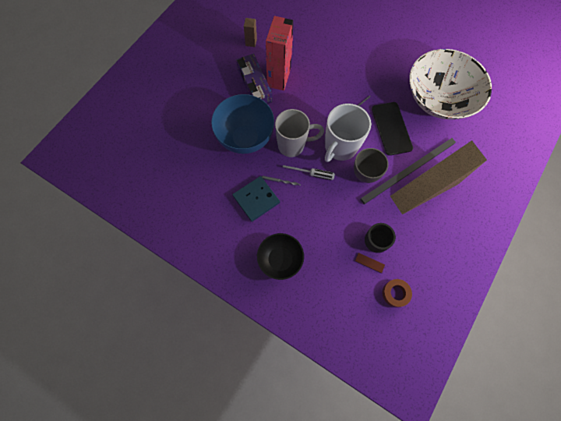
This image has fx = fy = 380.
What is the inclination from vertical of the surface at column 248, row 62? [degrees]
90 deg
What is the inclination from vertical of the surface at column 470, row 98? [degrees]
38 deg
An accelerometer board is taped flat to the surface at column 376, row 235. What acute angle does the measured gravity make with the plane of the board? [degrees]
90 deg
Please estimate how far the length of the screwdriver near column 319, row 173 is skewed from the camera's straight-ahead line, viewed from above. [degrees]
80 deg
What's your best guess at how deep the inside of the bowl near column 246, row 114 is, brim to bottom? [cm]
7.0 centimetres
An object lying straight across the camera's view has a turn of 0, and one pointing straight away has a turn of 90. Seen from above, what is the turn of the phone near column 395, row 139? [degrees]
78 deg
